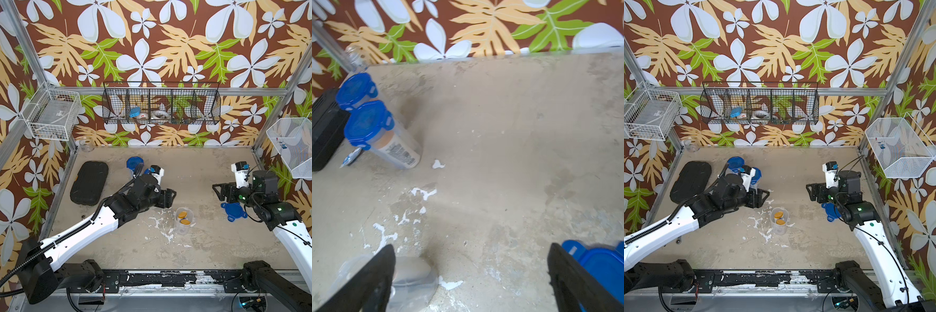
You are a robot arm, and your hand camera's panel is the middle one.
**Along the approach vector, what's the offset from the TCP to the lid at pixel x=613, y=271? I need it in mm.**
91 millimeters

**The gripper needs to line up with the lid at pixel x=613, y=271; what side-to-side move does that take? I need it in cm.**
19.7 centimeters to the right

